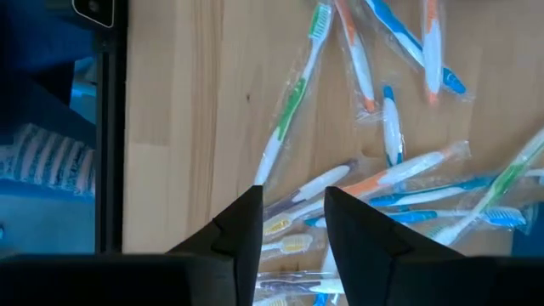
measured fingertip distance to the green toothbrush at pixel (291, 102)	162 millimetres
